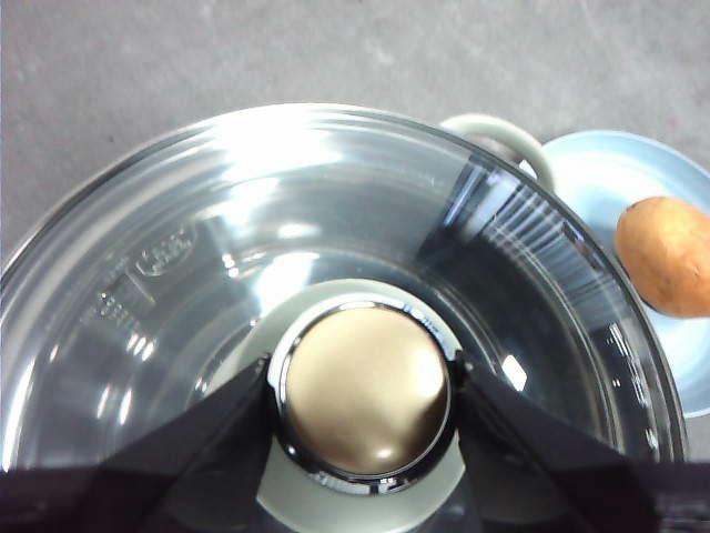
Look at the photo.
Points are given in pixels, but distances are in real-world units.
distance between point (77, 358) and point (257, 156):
10 cm
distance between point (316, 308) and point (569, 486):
6 cm
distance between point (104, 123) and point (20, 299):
22 cm
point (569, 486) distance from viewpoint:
7 cm
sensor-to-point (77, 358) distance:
18 cm
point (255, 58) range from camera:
38 cm
